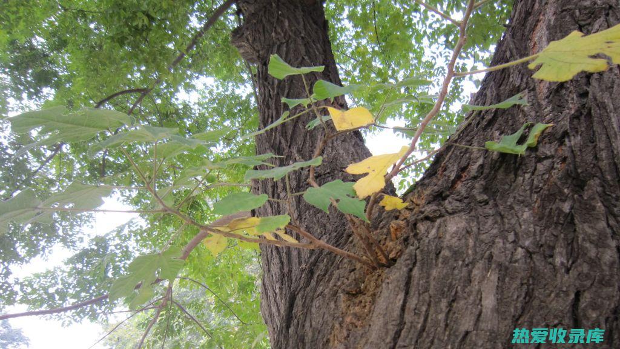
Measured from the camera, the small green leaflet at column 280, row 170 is 20.9 inches away.
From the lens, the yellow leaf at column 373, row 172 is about 20.3 inches away.
